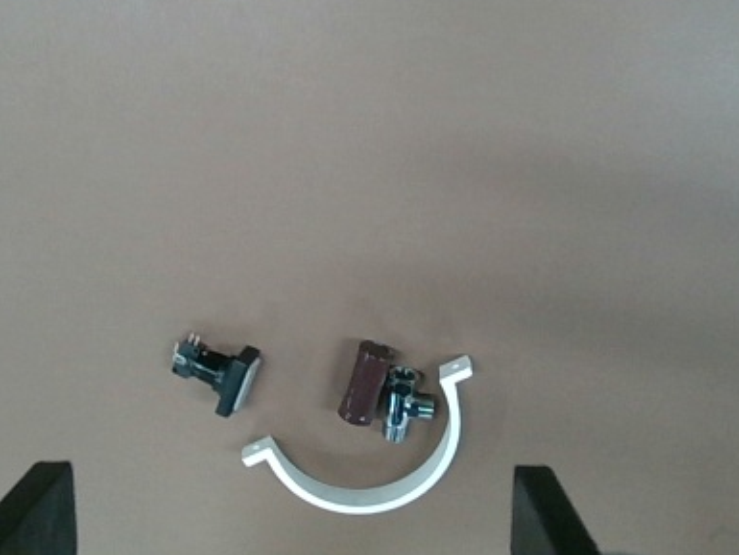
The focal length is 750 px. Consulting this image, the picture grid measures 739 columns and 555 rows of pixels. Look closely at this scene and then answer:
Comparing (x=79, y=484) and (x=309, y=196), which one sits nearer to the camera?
(x=309, y=196)

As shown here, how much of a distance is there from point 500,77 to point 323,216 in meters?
0.166

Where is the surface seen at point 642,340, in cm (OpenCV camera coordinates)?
(21.5, 4.9, 60.2)

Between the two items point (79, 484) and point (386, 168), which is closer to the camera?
point (386, 168)

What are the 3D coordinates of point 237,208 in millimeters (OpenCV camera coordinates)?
(-102, -53, 566)

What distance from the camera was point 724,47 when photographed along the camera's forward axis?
534 millimetres

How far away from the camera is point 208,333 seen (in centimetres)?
59.6

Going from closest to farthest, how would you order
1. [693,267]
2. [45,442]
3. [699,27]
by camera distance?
[699,27] → [693,267] → [45,442]

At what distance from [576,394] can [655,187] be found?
17.7 centimetres

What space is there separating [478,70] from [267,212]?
7.48 inches

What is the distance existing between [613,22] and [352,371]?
0.326 metres

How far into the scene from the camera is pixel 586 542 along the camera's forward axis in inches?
4.92

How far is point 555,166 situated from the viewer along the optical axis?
559mm

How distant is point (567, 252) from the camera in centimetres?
57.9

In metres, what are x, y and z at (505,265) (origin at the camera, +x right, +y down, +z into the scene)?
(0.105, -0.010, 0.582)

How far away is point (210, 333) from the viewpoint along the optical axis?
0.596m

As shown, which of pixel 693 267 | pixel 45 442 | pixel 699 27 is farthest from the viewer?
pixel 45 442

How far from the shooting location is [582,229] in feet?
1.883

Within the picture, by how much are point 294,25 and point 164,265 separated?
0.210 metres

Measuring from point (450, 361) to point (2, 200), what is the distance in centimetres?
37.3

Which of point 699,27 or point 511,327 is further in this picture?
point 511,327

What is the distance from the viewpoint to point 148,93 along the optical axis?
539 mm

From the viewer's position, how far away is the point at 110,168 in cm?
55.5
